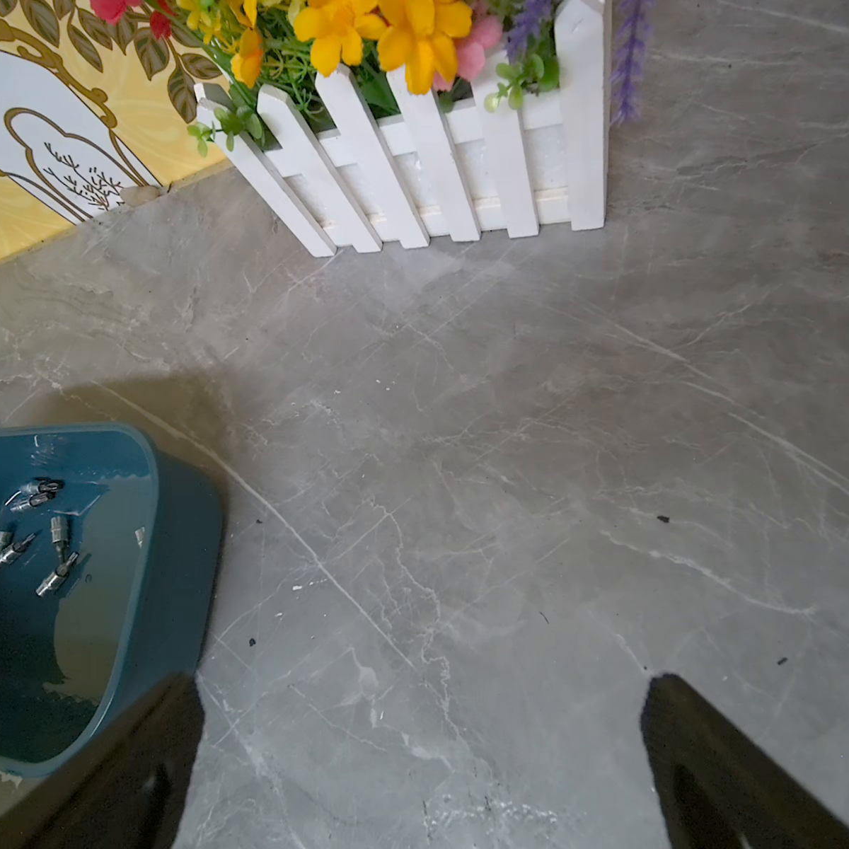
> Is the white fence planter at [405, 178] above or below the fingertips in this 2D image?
The white fence planter at [405, 178] appears above the fingertips in the 2D image.
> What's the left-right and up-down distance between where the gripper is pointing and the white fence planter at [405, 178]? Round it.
Lining up the fingers on the white fence planter at [405, 178] means moving them 0.01 m left and 0.08 m up.
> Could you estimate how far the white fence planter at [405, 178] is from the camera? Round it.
The depth of the white fence planter at [405, 178] is 0.28 m.
